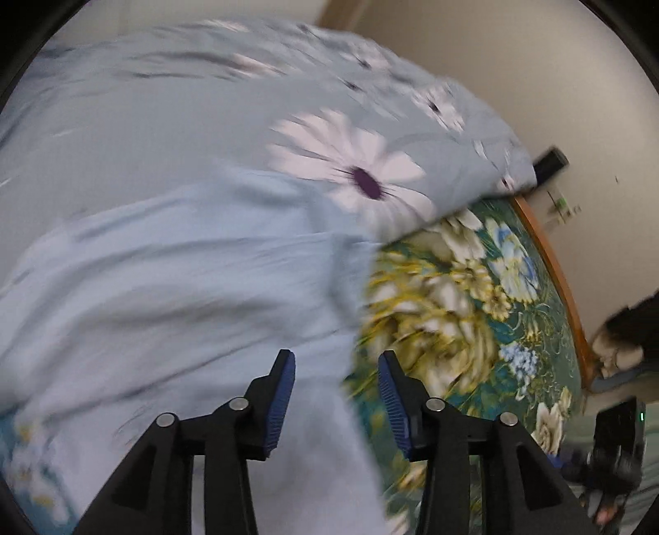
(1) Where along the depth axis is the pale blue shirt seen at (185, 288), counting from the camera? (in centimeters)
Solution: 16.6 centimeters
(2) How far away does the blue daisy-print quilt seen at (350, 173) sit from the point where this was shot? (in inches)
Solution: 10.1 inches
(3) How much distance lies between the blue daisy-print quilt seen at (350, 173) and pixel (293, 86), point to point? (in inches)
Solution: 7.9 inches
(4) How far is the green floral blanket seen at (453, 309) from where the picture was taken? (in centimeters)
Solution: 31.4 centimeters
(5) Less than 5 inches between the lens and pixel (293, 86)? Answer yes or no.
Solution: no
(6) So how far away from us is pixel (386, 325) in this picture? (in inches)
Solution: 10.5 inches
